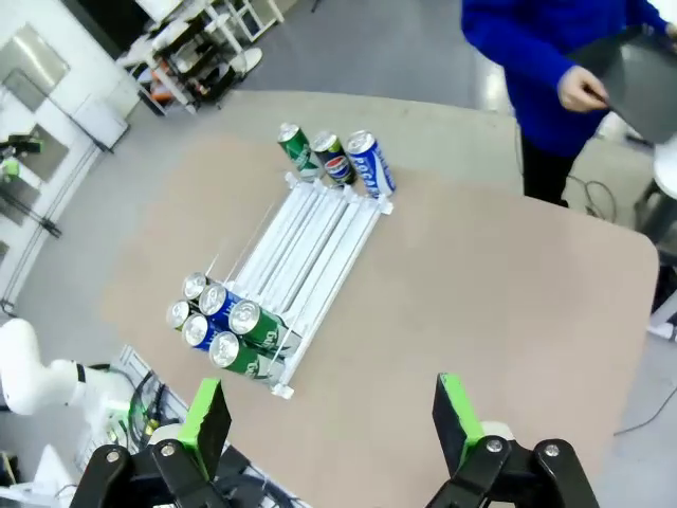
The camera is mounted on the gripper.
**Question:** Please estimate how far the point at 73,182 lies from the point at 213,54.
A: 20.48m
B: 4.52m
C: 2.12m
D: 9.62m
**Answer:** C: 2.12m

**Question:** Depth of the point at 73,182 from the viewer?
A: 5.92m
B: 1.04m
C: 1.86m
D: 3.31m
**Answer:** D: 3.31m

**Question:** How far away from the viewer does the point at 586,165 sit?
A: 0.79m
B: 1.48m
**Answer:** B: 1.48m

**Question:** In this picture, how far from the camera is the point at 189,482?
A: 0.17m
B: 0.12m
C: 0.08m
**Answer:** C: 0.08m

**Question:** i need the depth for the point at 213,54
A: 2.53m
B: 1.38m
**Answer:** A: 2.53m

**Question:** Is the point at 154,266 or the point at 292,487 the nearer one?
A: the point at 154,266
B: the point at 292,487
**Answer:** B: the point at 292,487

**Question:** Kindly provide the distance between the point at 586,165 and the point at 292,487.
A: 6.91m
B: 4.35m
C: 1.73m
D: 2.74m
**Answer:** C: 1.73m

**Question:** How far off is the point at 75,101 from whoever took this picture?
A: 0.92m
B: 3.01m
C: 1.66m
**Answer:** B: 3.01m

